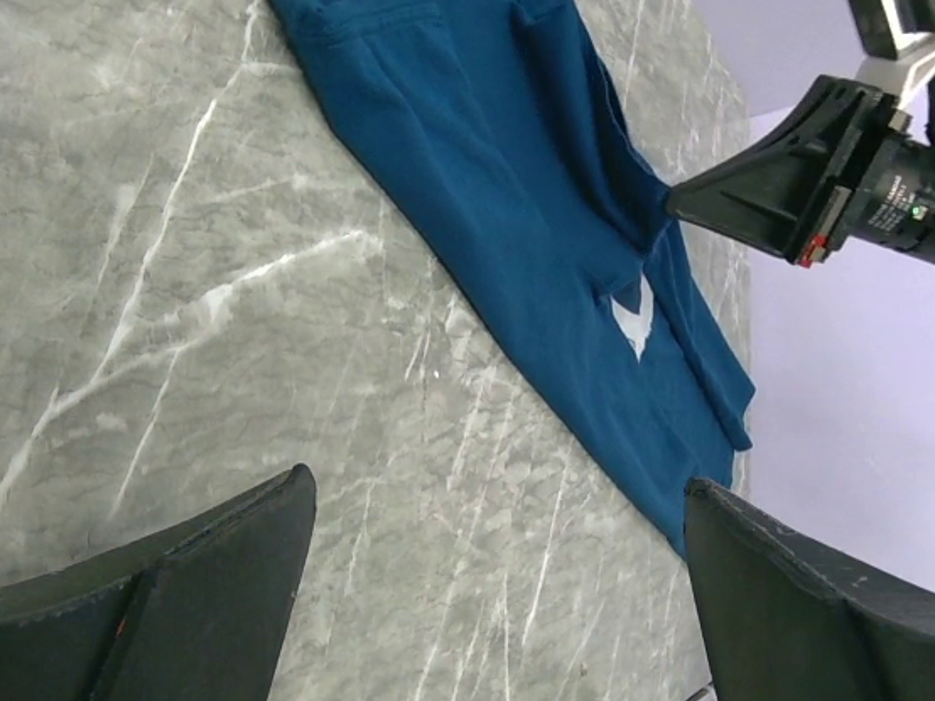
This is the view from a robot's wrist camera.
Which way is the blue cloth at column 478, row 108, left or right of the gripper jaws?
left
What is the distance between the camera and the blue cloth (centimetres)?
34.4 centimeters
